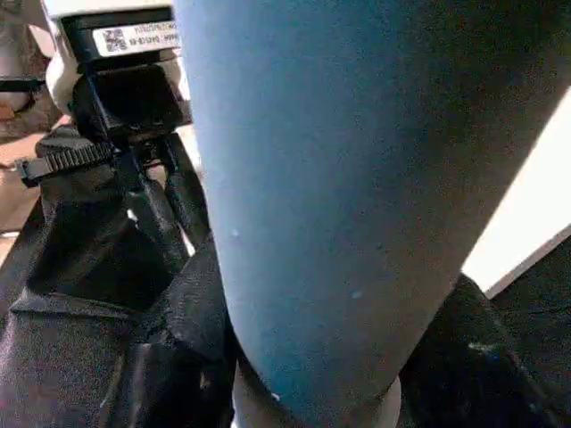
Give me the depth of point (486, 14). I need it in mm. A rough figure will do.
32

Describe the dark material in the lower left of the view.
Black, fabric-like material with folds

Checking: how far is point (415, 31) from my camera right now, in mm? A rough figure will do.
32

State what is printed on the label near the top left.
A square black code and small dark text

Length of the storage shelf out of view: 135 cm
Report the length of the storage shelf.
The storage shelf is 135 cm long.

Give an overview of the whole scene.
A large, smooth blue-grey object, rounded and narrowing toward the bottom, fills the middle of the view very close to the camera. Behind it are black material, black mechanical parts and a white device at the upper left. A bright white flat area shows on the right.

